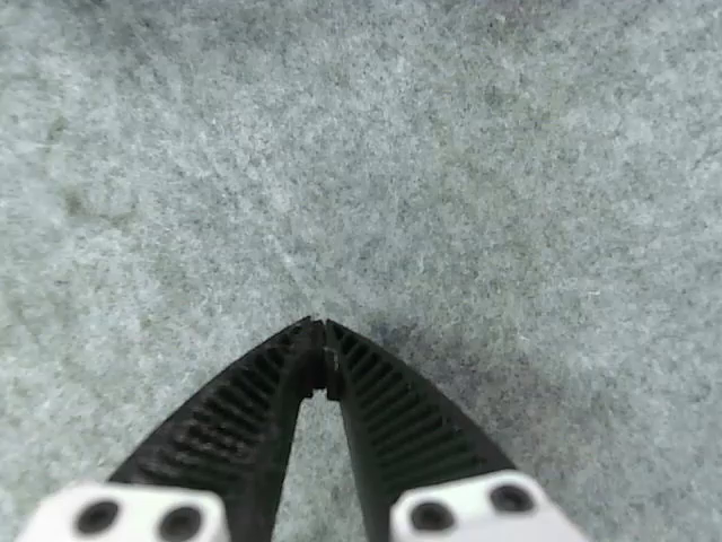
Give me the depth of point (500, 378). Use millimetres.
135 millimetres

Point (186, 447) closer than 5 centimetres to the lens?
no

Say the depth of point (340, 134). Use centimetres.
13.8 centimetres

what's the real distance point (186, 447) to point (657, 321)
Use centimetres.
11.9 centimetres

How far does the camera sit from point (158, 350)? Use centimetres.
13.7 centimetres

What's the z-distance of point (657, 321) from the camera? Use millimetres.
134 millimetres

